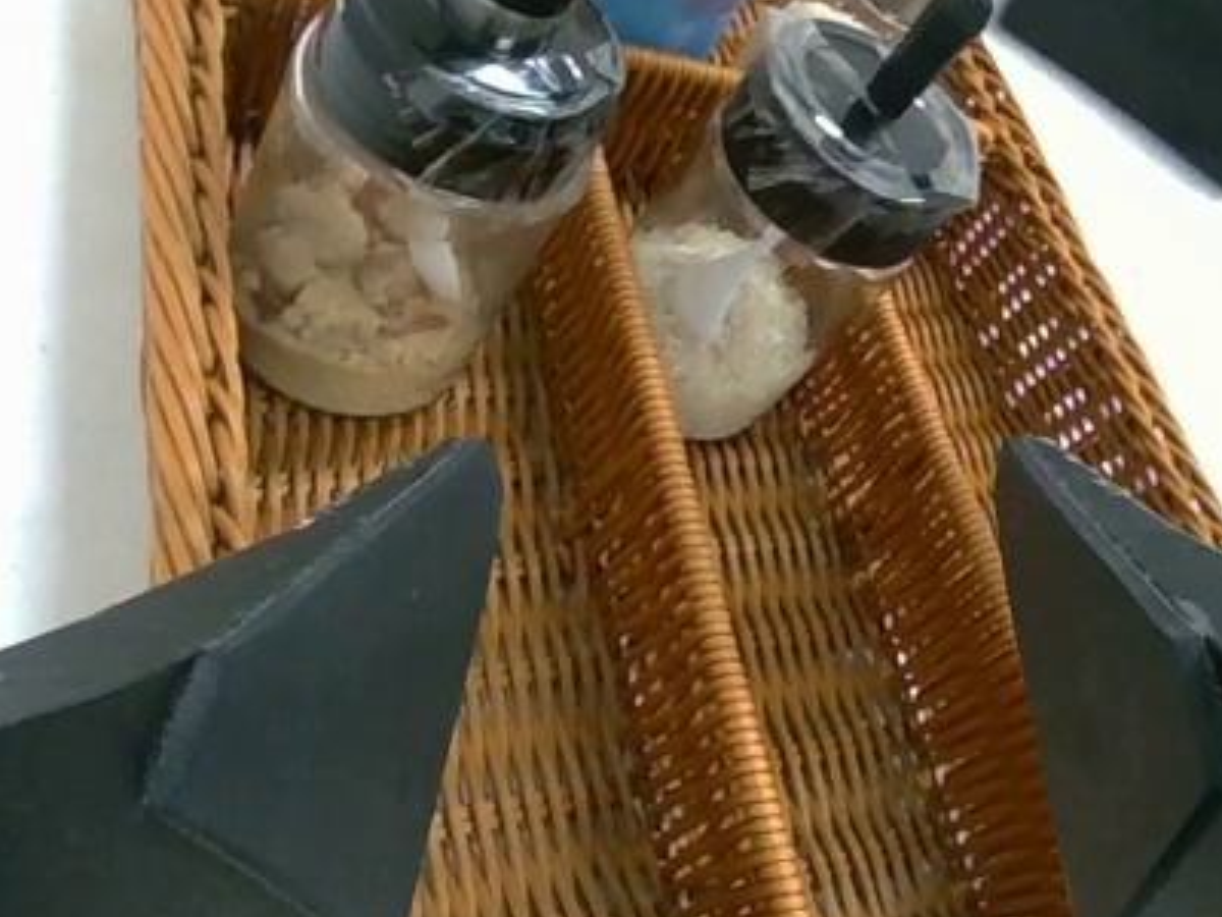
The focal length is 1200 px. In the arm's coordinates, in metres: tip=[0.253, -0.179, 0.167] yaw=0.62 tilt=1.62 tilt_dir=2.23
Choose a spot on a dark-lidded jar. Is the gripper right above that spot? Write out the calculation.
Dark-lidded jar: pixel (447, 102)
Spot straight below the gripper: (379, 840)
Gap right in the picture ~ -0.043 m (measured in the arm's xy plane; from this camera angle, the point appears right of the landing spot)
Gap up in the picture ~ 0.091 m
Picture right, in the arm's axes = (cos(yaw), sin(yaw)) = (cos(0.62), sin(0.62)) = (0.814, 0.581)
Picture up, in the arm's axes = (-sin(yaw), cos(yaw)) = (-0.581, 0.814)
Move = gap right * picture right + gap up * picture up = -0.043 * (0.814, 0.581) + 0.091 * (-0.581, 0.814) = (-0.088, 0.049) m
Target = tip + move = (0.253, -0.179) + (-0.088, 0.049) = (0.165, -0.130) m
Length of the move = sqrt((-0.088)**2 + 0.049**2) = 0.101 m
Lined up (within 0.02 m)? 0.101 >= 0.02, so no
